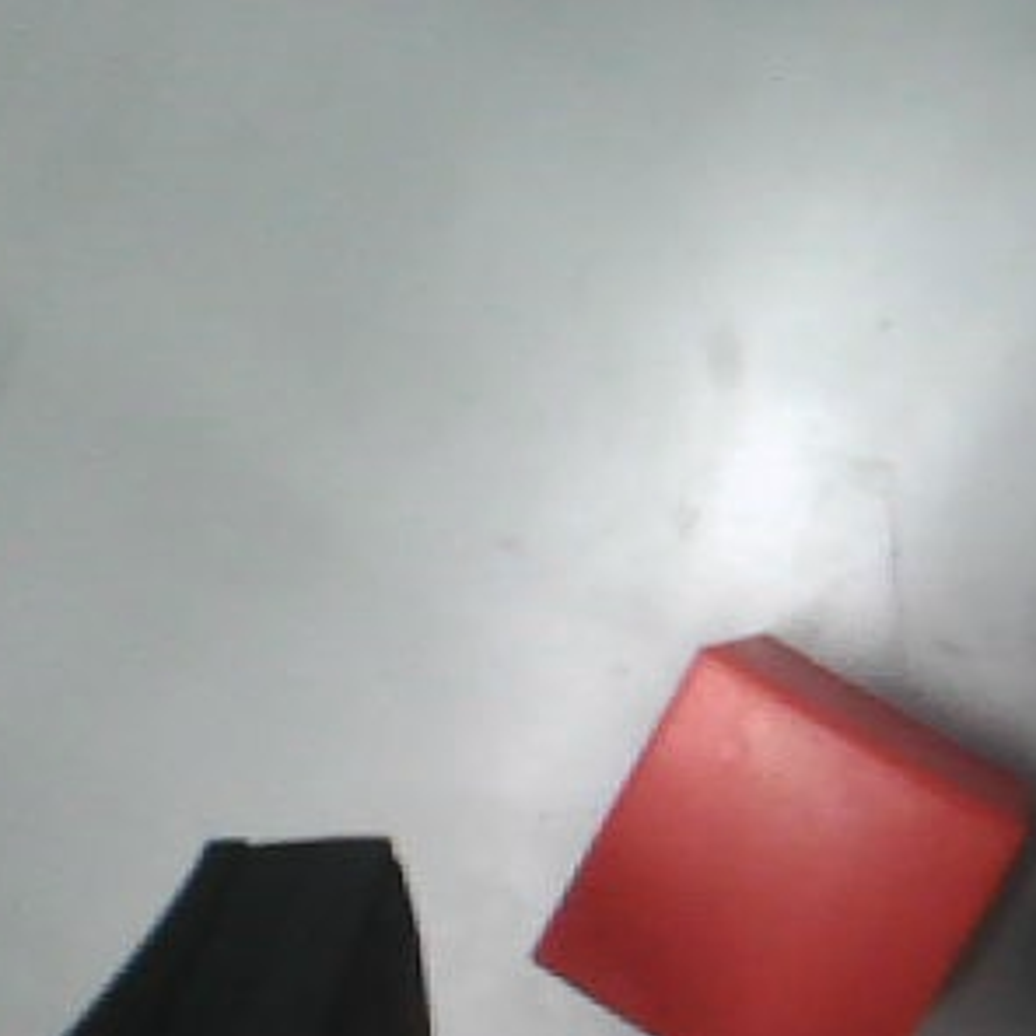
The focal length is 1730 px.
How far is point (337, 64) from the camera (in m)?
0.207
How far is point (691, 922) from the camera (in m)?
0.164
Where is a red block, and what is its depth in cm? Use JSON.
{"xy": [792, 887], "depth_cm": 16.2}
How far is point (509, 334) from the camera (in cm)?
20.3
